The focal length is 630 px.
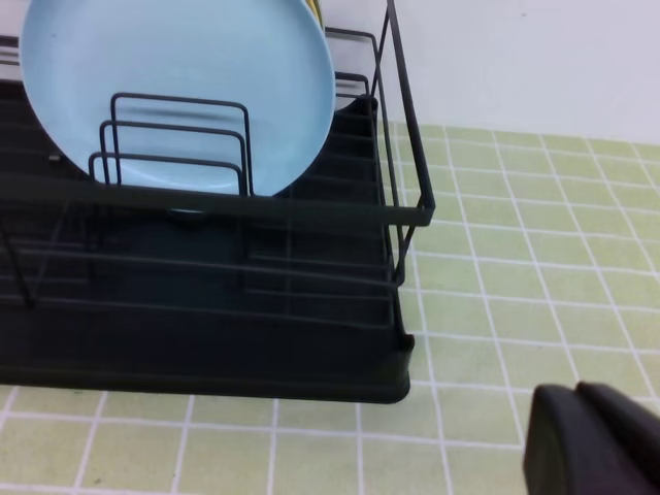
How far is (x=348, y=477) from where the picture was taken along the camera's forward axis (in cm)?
32.8

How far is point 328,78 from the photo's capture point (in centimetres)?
38.4

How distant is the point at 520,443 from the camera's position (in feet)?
1.168

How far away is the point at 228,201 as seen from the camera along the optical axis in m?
0.292

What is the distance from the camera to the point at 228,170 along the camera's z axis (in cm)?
42.6

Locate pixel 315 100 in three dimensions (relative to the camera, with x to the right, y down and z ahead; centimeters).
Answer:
(-0.3, -10.4, 39.8)

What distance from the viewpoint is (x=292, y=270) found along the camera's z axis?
40.1cm

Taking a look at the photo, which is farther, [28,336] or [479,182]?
[479,182]

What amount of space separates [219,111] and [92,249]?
0.118 meters

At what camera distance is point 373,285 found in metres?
0.397

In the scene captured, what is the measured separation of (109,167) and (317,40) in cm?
15.7

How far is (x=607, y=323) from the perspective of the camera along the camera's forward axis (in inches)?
16.97

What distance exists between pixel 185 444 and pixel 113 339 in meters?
0.073

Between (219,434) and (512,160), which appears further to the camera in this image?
(512,160)

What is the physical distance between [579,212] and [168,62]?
342 millimetres

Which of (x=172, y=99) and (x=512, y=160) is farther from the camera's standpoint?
(x=512, y=160)

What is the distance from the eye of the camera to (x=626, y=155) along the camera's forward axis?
1.923 ft

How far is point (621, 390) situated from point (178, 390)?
0.267m

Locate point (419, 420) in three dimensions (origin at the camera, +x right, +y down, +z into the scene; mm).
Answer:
(57, 88, 358)

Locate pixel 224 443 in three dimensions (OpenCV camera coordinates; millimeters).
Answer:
(-50, 94, 333)

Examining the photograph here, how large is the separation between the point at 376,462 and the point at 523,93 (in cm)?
38.2
